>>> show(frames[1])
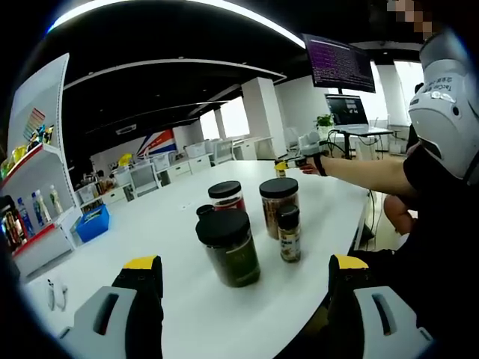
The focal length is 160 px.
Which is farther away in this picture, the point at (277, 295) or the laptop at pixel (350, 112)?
The laptop at pixel (350, 112).
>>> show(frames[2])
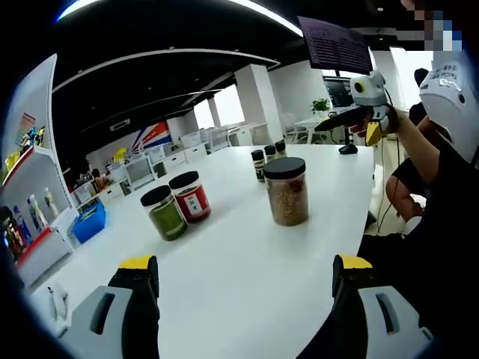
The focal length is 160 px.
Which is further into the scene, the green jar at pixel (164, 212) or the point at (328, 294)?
The green jar at pixel (164, 212).
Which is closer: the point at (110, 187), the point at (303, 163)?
The point at (303, 163).
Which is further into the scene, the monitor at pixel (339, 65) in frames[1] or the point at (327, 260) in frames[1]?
The monitor at pixel (339, 65) in frames[1].
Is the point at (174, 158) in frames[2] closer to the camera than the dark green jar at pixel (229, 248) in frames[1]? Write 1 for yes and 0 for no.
0
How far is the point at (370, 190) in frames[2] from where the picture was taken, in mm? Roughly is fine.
323 mm.
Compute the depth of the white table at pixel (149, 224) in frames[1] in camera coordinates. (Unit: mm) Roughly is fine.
530 mm.
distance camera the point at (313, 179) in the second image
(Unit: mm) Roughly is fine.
466 mm.
